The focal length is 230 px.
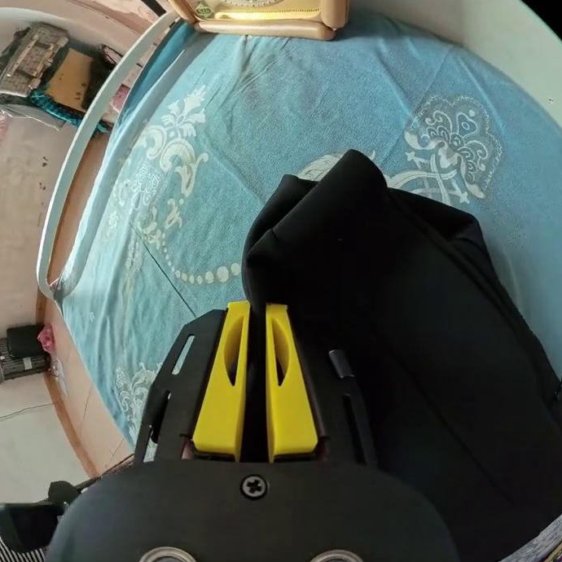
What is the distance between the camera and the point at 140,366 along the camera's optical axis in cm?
31.6

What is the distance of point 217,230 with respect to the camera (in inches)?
10.18

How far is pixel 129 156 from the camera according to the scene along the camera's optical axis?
33.3 centimetres

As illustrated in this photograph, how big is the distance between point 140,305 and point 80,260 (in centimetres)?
27.9

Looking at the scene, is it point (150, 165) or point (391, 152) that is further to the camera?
point (150, 165)

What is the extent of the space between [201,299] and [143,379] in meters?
0.20

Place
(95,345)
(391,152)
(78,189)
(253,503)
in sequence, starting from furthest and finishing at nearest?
1. (78,189)
2. (95,345)
3. (391,152)
4. (253,503)

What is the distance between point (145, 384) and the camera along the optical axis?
1.028 ft

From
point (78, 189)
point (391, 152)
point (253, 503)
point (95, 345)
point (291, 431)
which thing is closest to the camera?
point (253, 503)

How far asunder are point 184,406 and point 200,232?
9.47 inches

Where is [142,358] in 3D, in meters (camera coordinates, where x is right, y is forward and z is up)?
(-0.225, 0.312, -0.123)

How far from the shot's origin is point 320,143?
0.21 metres

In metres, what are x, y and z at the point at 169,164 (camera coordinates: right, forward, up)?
(-0.159, 0.292, 0.177)

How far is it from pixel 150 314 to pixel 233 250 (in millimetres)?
174

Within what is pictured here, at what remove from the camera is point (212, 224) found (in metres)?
0.26

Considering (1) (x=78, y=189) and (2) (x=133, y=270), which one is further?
(1) (x=78, y=189)

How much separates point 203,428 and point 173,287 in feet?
0.86

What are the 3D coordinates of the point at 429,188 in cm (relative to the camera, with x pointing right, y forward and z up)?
(13.2, 17.2, 8.4)

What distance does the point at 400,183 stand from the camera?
0.599ft

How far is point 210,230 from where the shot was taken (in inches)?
10.32

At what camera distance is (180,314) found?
0.923 ft

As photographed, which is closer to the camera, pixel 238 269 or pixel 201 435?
pixel 201 435

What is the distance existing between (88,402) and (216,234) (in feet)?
8.27
